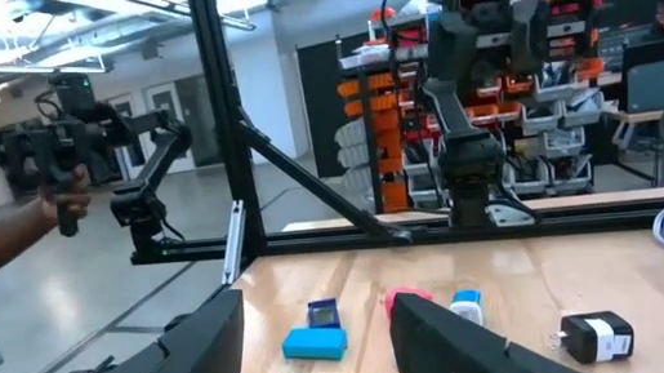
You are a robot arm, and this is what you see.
Q: With only rightward moves allowed in the camera's view, which of the blue-and-white plug adapter or the block located at [315, 343] should be moved to close the gap between them?
A: The block.
Q: After a quarter turn clockwise, is the black charger above or below the blue-and-white plug adapter?
A: Below.
Q: If this photo were flipped left-to-right, would the black charger be to the right or left of the block located at [315, 343]?
A: Left.
